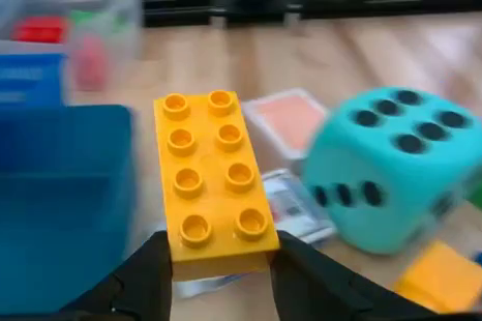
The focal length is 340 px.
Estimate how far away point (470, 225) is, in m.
0.24
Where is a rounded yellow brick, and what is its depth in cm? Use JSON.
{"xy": [197, 228], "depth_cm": 9.5}
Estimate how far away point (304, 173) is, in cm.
23.8
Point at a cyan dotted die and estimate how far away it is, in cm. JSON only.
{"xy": [401, 153], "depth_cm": 17.7}
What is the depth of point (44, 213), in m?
0.27
